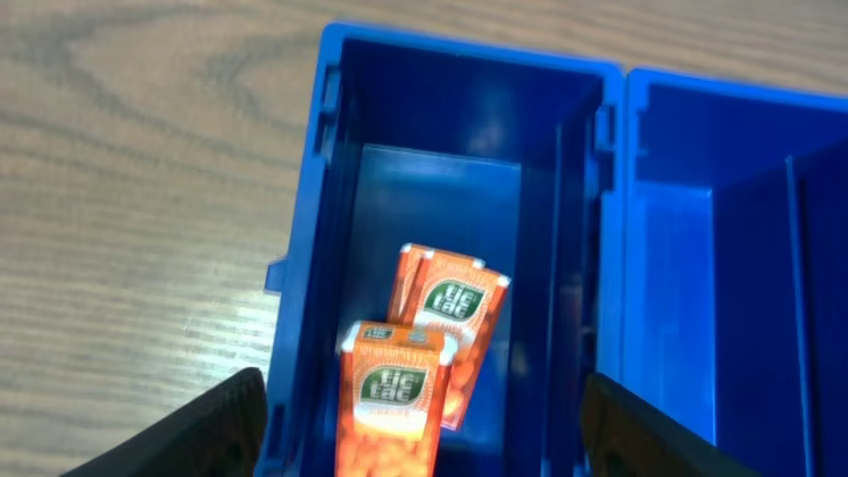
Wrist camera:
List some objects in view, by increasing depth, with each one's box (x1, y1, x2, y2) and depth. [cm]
- orange tic tac box: [335, 322, 457, 477]; 14.3 cm
- orange tic tac box: [398, 250, 510, 429]; 17.0 cm
- orange tic tac box: [388, 244, 485, 322]; 17.4 cm
- blue plastic bin: [257, 24, 848, 477]; 21.9 cm

